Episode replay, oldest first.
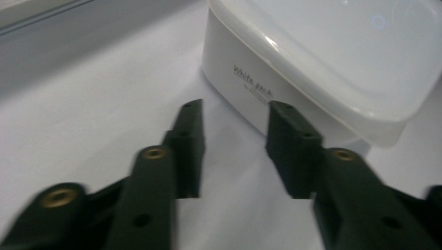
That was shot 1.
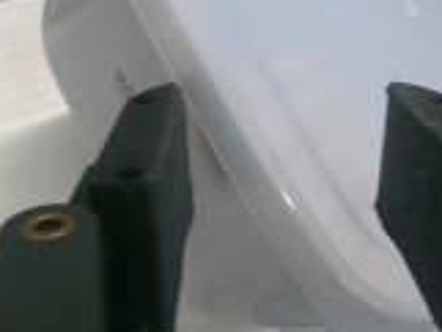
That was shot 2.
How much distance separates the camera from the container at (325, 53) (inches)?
By my estimate, the container at (325, 53) is 6.5 in from the camera.
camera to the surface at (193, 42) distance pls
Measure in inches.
The distance from the camera to the surface at (193, 42) is 5.0 in.
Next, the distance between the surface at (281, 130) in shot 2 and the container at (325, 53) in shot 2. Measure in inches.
Measured in 3D, the distance from the surface at (281, 130) in shot 2 to the container at (325, 53) in shot 2 is 1.6 in.
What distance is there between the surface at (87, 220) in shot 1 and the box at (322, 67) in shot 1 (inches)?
From the surface at (87, 220) in shot 1 to the box at (322, 67) in shot 1 it is 3.8 in.
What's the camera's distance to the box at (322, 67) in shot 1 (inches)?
In camera coordinates, the box at (322, 67) in shot 1 has a depth of 3.6 in.
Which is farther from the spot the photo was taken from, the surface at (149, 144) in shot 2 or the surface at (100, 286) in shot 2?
Between the surface at (149, 144) in shot 2 and the surface at (100, 286) in shot 2, the more distant from the lens is the surface at (149, 144) in shot 2.
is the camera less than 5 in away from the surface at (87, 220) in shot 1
Yes.
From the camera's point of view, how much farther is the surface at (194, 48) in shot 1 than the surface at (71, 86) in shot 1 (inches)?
Compared with the surface at (71, 86) in shot 1, the surface at (194, 48) in shot 1 is farther from the lens by 1.3 in.
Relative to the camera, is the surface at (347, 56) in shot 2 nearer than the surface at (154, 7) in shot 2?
No.
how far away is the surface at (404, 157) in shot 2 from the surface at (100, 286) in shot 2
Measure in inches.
The estimated distance from the surface at (404, 157) in shot 2 to the surface at (100, 286) in shot 2 is 2.3 in.
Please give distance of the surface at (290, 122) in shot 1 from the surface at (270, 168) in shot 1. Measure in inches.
The distance separating the surface at (290, 122) in shot 1 and the surface at (270, 168) in shot 1 is roughly 2.3 in.
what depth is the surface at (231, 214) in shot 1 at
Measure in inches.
The surface at (231, 214) in shot 1 lies at roughly 4.8 in from the camera.
